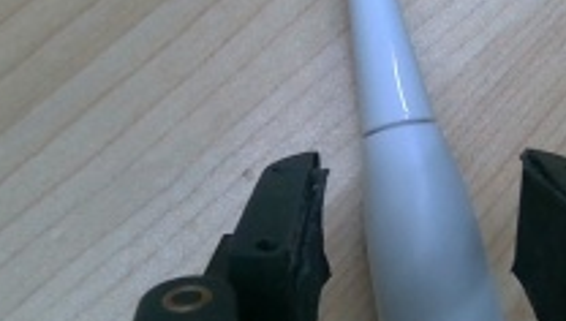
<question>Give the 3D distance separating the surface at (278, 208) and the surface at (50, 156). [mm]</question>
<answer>79</answer>
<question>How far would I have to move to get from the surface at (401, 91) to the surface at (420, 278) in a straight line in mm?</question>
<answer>39</answer>
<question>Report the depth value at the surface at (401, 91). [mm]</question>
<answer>122</answer>
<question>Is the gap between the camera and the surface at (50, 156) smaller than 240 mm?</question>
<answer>yes</answer>
